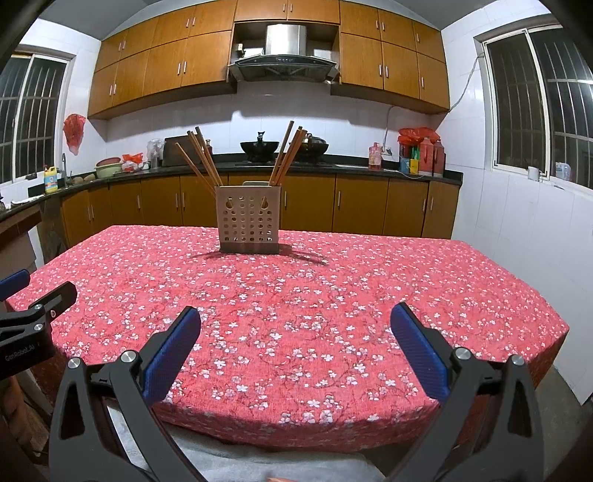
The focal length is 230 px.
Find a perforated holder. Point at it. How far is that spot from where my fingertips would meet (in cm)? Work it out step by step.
Where the fingertips would meet: at (298, 304), depth ≈ 12.9 cm
Perforated holder: at (248, 210), depth ≈ 45.5 cm
Ahead = object depth - fingertip depth = 45.5 - 12.9 = 32.6 cm
Right of the fingertips ≈ -9.9 cm
Down from the fingertips ≈ -9.9 cm
Total distance = sqrt(ahead^2 + right^2 + down^2) = sqrt(32.6^2 + (-9.9)^2 + (-9.9)^2) = 35.5 cm
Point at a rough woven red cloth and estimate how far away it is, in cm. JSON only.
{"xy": [297, 359], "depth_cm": 23.0}
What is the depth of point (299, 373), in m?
0.211
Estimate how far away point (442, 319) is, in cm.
28.2
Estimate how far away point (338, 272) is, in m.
0.422
